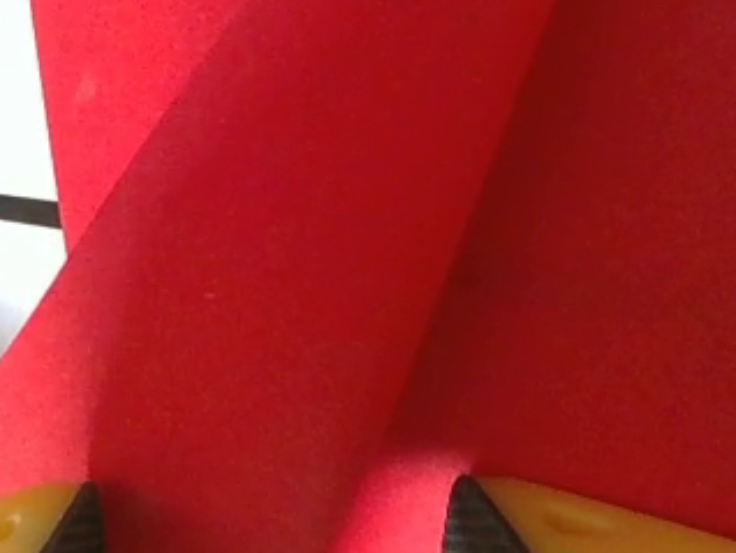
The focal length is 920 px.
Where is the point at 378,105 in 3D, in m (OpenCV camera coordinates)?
(0.001, -0.014, 0.077)

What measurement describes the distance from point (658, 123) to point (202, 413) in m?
0.050

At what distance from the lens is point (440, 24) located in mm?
73

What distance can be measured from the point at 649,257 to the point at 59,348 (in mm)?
57

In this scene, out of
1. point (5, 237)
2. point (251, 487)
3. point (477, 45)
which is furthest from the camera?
point (5, 237)

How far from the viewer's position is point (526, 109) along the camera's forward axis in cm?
7.8

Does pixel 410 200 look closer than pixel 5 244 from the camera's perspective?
Yes

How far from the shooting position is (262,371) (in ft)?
0.289

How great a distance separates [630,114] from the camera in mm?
75

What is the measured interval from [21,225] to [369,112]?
2.78 inches

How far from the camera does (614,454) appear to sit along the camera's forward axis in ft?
0.279

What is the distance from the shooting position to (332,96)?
3.06 inches

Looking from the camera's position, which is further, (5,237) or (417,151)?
(5,237)

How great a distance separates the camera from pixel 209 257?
85 millimetres

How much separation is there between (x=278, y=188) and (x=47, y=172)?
0.172 feet

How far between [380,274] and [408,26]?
0.022 m

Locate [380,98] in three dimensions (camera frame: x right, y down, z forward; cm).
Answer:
(0.1, -1.5, 7.6)

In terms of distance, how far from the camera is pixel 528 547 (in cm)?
7.8

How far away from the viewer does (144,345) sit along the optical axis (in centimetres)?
9.0

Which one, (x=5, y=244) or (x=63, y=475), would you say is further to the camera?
(x=5, y=244)

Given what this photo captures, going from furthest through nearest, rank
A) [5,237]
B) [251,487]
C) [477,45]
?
1. [5,237]
2. [251,487]
3. [477,45]

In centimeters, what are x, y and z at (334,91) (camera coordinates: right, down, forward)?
(-0.3, -1.6, 7.7)

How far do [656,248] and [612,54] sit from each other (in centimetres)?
1.6
